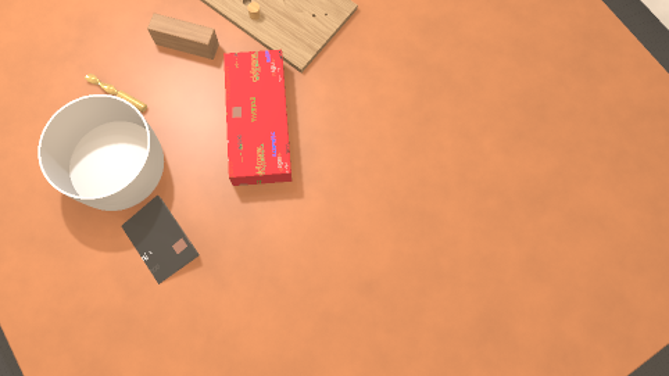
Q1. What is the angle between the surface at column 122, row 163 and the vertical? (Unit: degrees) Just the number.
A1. 90

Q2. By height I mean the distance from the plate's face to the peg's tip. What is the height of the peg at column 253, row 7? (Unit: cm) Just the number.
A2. 2.1

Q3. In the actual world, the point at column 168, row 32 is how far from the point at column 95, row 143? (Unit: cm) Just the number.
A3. 18.8

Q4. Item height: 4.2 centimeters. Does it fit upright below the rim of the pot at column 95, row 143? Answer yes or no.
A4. yes

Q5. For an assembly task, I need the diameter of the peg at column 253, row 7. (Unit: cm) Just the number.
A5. 1.8

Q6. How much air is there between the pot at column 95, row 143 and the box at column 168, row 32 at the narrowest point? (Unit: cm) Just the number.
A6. 12.2

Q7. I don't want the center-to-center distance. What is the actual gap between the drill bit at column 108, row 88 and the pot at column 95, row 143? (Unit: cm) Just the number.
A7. 1.6

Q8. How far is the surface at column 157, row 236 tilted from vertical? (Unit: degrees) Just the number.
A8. 71

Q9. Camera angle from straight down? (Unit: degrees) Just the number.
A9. 15

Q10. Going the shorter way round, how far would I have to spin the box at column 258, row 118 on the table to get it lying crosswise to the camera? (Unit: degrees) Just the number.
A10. 85

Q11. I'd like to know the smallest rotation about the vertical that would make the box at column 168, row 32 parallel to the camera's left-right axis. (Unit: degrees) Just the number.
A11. 15

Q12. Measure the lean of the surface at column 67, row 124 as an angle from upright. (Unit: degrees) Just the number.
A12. 1

